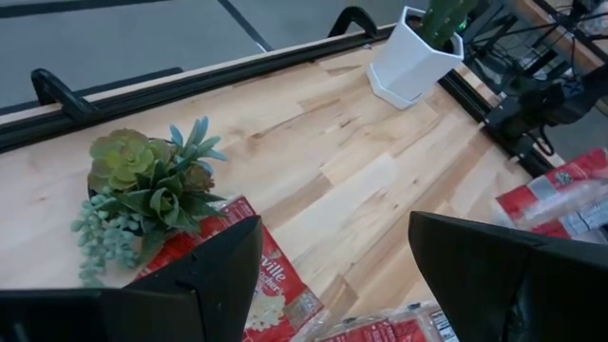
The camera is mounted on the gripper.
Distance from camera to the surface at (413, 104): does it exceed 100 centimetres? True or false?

False

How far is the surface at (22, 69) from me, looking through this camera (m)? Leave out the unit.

1.050

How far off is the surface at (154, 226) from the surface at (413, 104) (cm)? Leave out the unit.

54.1

